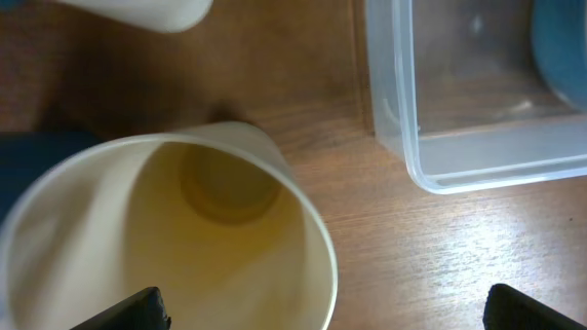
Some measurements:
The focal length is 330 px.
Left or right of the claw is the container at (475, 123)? The container at (475, 123)? right.
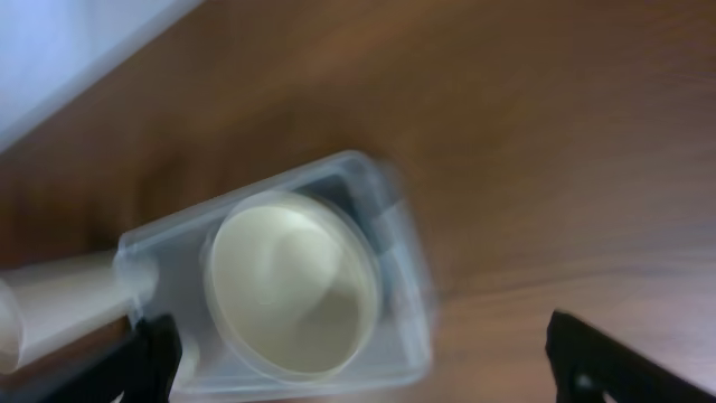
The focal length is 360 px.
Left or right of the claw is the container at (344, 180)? The container at (344, 180)? left.
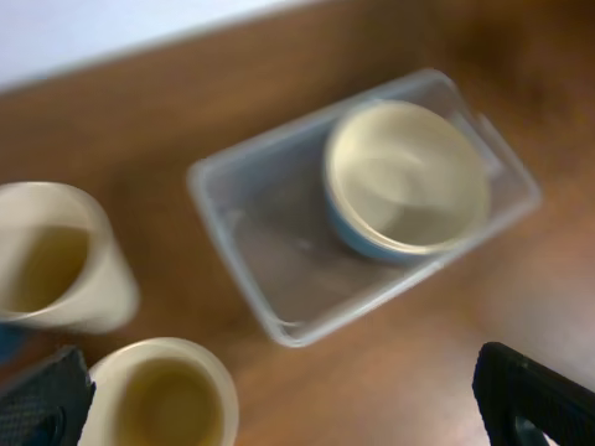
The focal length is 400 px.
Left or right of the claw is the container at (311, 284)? The container at (311, 284)? right.
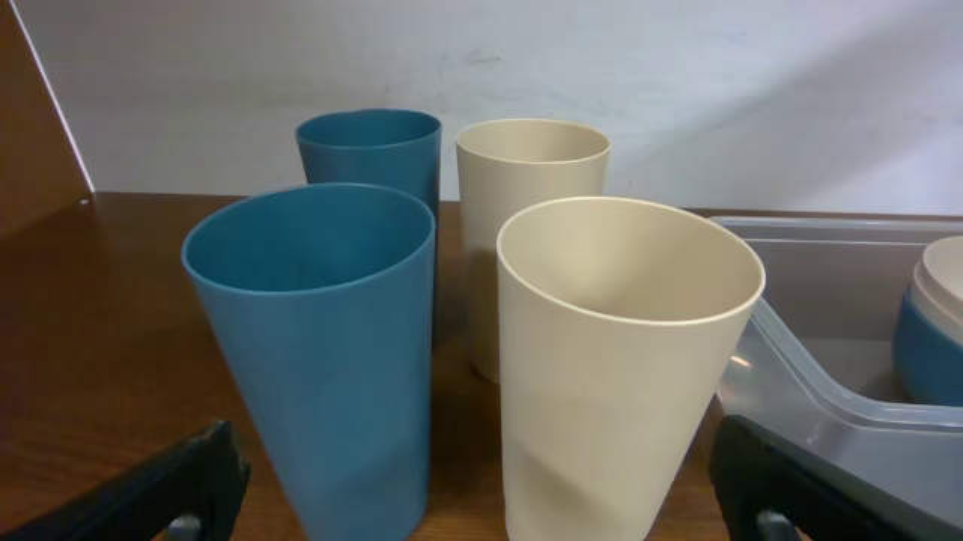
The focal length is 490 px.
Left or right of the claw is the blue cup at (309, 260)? The blue cup at (309, 260)? left.
